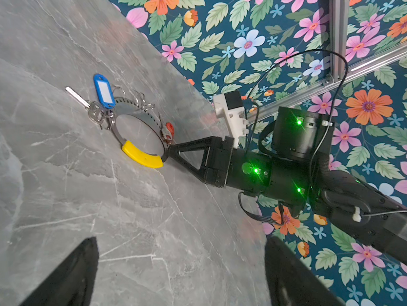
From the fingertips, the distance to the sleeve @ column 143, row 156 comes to 21.7 cm.
